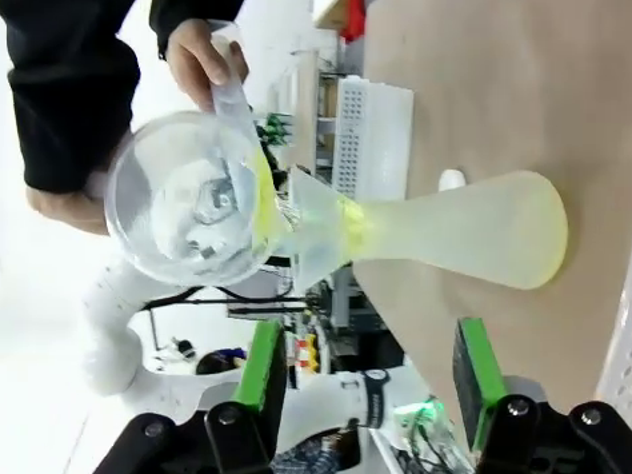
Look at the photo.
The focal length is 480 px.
**Question:** In three-dimensional space, how far apart are point (588, 227) and point (8, 224)?
Options: 22.4 ft | 15.8 ft
**Answer:** 15.8 ft

**Question:** the camera and point (342, 19) more than 20 ft apart?
Options: Yes | No
**Answer:** No

**Question:** Given point (44, 350) and point (184, 465), return the one closer to the camera.
Options: point (184, 465) | point (44, 350)
**Answer:** point (184, 465)

**Question:** From this vantage point, how far off is point (8, 224)?
Options: 56.7 ft | 27.1 ft | 13.0 ft | 6.2 ft
**Answer:** 13.0 ft

**Question:** How far is point (8, 359) from where the picture was taken?
Options: 20.7 ft | 12.6 ft
**Answer:** 12.6 ft

**Question:** point (588, 411) vs point (588, 227), which is further away
Options: point (588, 411) | point (588, 227)
**Answer:** point (588, 227)

